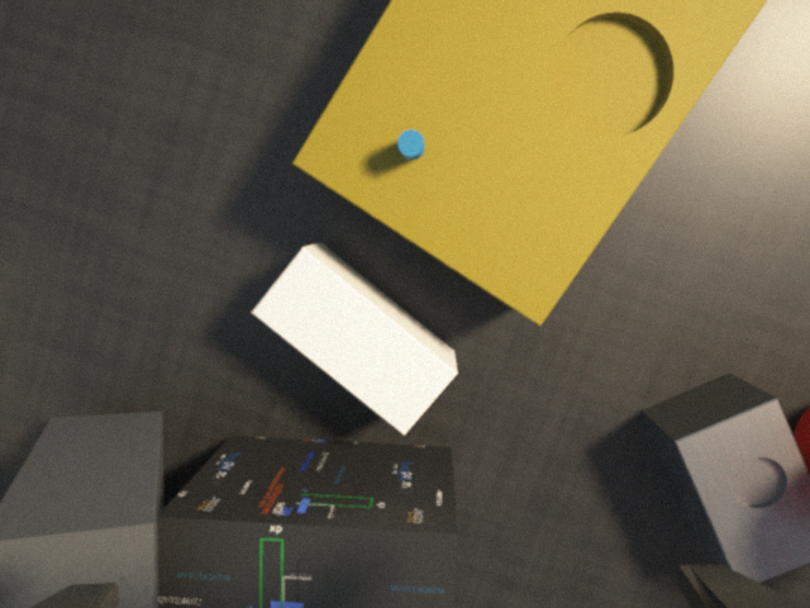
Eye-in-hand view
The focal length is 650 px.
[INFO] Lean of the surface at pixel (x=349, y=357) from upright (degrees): 90
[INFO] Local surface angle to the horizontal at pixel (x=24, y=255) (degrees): 0
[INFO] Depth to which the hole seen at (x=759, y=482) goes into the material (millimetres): 3
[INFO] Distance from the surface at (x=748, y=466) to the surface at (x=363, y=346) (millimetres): 152
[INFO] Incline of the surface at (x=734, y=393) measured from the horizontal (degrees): 90
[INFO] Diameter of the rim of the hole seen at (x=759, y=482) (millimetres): 20
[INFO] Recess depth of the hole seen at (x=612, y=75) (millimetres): 6
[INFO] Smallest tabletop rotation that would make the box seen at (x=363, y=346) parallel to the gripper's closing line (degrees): 40
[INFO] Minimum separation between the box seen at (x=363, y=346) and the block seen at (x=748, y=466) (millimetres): 85
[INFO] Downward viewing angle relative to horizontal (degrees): 82
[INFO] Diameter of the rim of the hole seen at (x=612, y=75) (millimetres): 39
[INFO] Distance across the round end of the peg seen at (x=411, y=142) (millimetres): 8
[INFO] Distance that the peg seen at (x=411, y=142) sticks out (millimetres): 15
